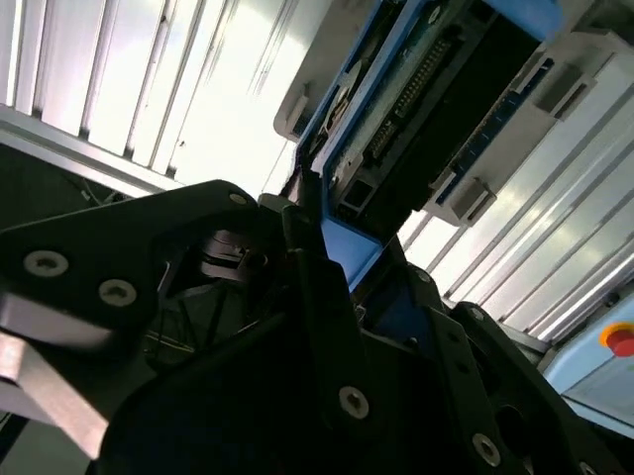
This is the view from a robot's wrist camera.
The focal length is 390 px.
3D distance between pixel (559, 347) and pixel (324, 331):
0.497 m
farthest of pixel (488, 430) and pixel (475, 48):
pixel (475, 48)
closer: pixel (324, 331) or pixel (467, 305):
pixel (324, 331)
